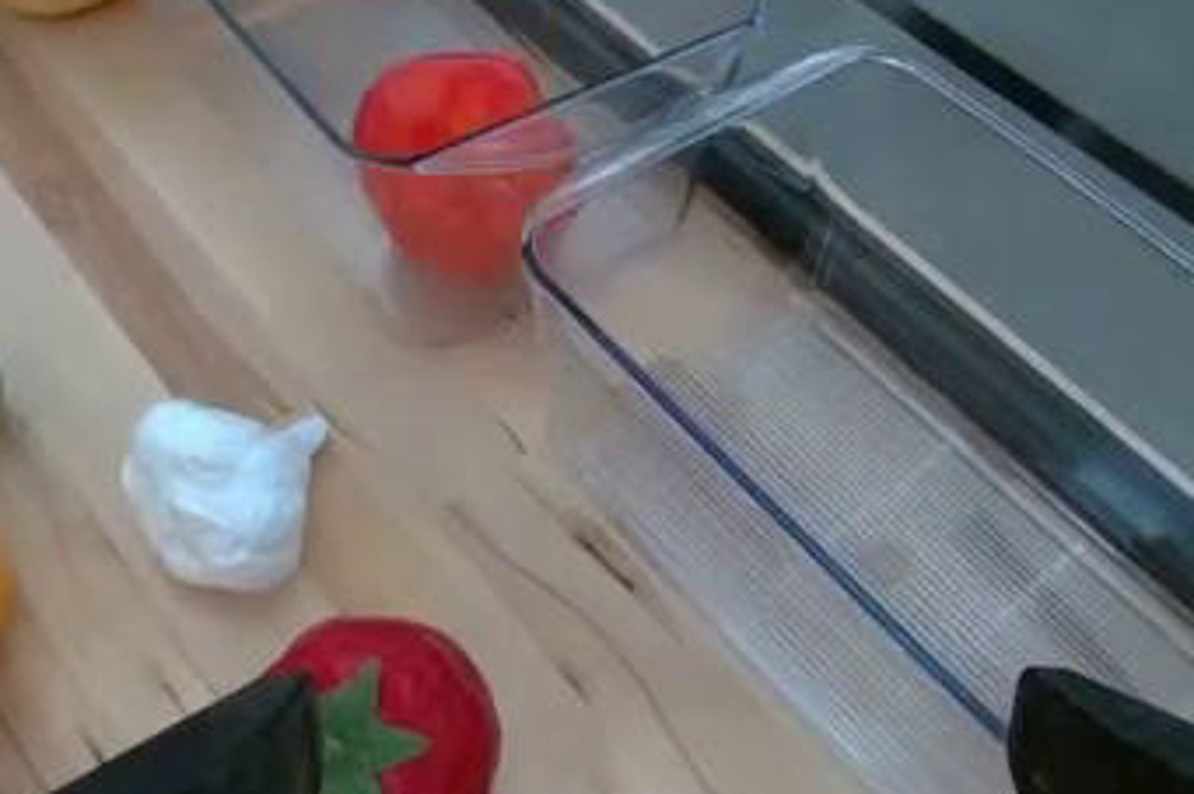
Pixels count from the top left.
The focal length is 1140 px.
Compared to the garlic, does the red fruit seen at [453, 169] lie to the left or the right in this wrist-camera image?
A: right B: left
A

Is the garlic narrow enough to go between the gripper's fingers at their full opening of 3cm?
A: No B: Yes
A

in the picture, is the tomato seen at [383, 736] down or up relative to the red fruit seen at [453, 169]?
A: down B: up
A

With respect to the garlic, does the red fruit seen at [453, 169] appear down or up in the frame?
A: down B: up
B

